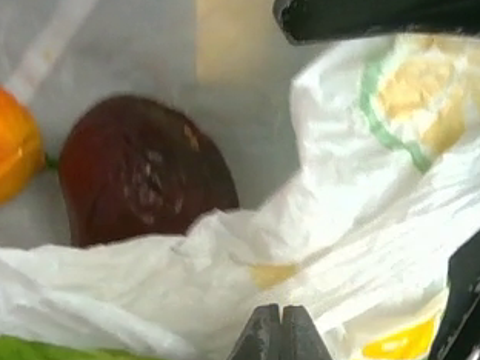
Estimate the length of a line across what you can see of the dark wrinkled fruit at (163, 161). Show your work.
Real span ≈ 4.5 cm
Edges: (61, 182), (219, 150)
Span in the image = sqrt((219 - 61)^2 + (182 - 150)^2) = 161 px
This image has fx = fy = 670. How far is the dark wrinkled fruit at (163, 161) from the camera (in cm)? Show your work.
Distance = focal length * real span / span in the image = 670 * 4.5 / 161 = 18.7 cm
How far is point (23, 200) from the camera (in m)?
0.203
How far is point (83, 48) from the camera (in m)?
0.211
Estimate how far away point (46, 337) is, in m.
0.150
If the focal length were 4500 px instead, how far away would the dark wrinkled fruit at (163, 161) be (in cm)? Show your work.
Distance = focal length * real span / span in the image = 4500 * 4.5 / 161 = 125.8 cm
